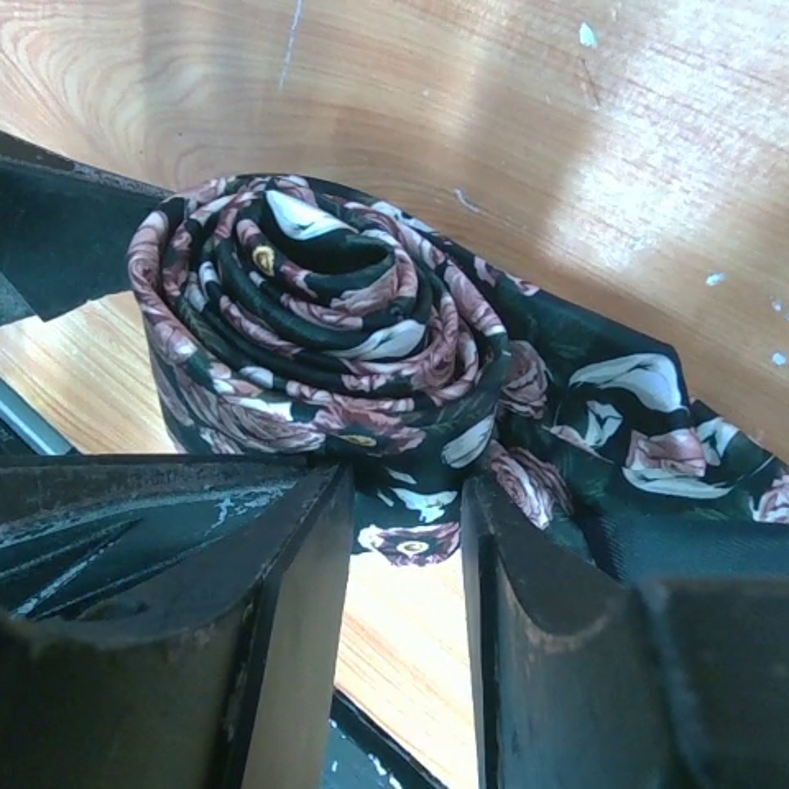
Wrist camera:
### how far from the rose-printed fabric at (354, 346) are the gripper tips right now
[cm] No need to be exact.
Approx. 3 cm.

